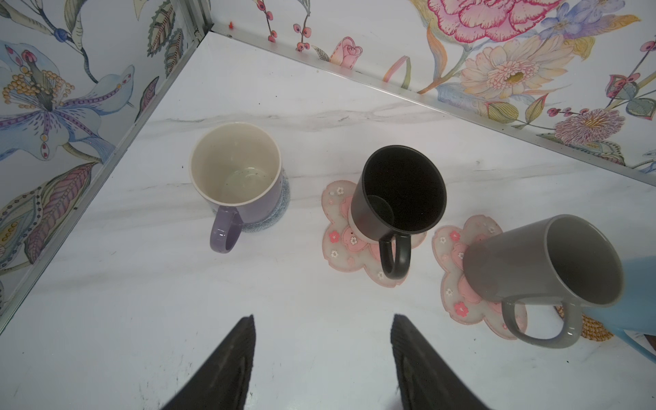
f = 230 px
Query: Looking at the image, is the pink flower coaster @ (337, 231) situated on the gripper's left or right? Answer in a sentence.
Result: Relative to the end effector, the pink flower coaster @ (337, 231) falls on the right.
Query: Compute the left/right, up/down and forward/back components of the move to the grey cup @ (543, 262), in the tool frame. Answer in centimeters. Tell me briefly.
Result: Shift 20.1cm to the right, 5.6cm down and 10.2cm forward.
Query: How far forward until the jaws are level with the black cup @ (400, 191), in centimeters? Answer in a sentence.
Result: Only counting the approach direction, the black cup @ (400, 191) is forward of the fingertip plane by 19.7cm.
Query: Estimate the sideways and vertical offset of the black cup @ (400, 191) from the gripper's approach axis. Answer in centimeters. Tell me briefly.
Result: Move 9.4cm to the right and 3.3cm down.
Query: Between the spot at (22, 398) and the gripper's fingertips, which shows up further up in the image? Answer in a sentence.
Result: The gripper's fingertips are further up in the image.
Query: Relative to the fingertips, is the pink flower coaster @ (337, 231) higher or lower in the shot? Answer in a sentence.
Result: The pink flower coaster @ (337, 231) is higher in the shot.
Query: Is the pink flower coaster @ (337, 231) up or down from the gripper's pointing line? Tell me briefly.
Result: Shift down.
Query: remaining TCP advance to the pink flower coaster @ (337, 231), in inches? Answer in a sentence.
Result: The forward offset of the pink flower coaster @ (337, 231) from the gripper's fingertips along the approach axis is 7.7in.
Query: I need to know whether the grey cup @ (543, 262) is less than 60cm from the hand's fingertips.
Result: Yes.
